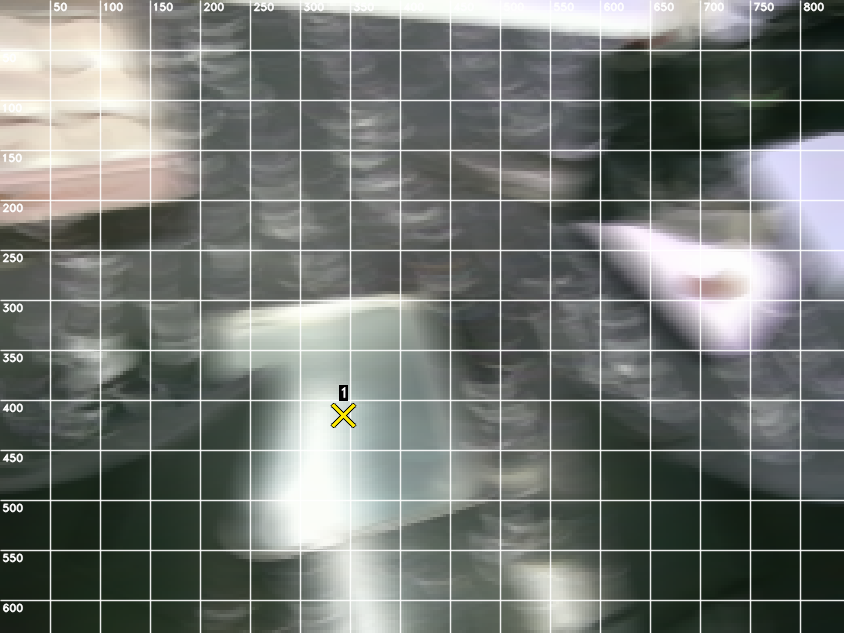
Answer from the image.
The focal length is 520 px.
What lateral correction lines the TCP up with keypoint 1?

Left by 6.2 cm

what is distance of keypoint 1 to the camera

40.2 cm

